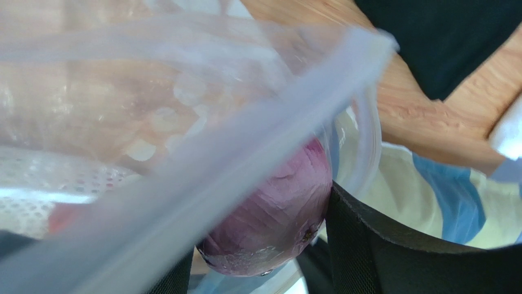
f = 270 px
how far away is the onion located at (263, 235) from the camera in this shot
Use inches. Number only.
=> 4.2
real length of the onion located at (263, 235), in inches? Number only.
=> 2.6
